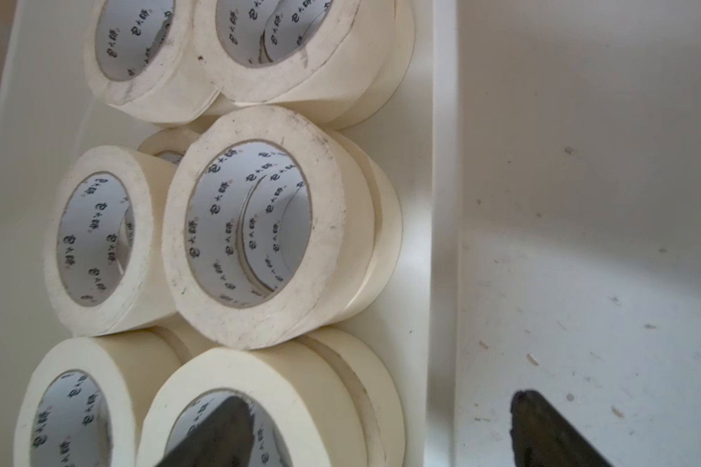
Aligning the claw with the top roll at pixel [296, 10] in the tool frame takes 5.0 centimetres left and 11.4 centimetres up.
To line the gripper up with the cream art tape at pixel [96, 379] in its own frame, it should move 15.9 centimetres left and 6.5 centimetres down.
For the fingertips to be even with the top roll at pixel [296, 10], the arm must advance 17.5 centimetres.
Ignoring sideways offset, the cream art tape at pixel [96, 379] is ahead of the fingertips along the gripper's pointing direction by 6.7 centimetres.
